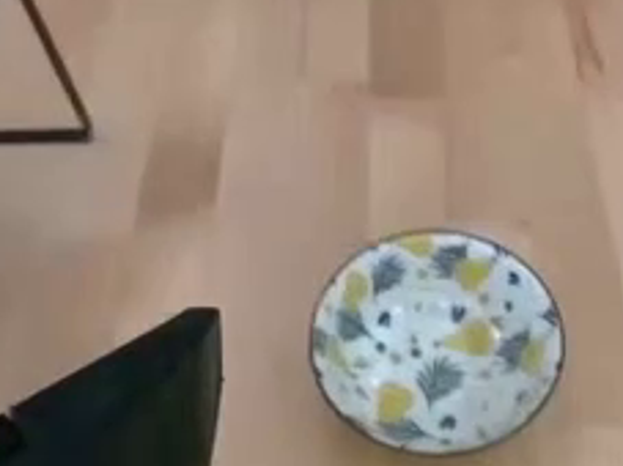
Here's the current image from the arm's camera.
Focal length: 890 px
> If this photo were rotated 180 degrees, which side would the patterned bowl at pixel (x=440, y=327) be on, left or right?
Left
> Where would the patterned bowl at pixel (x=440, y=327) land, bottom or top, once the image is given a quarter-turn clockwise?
Bottom
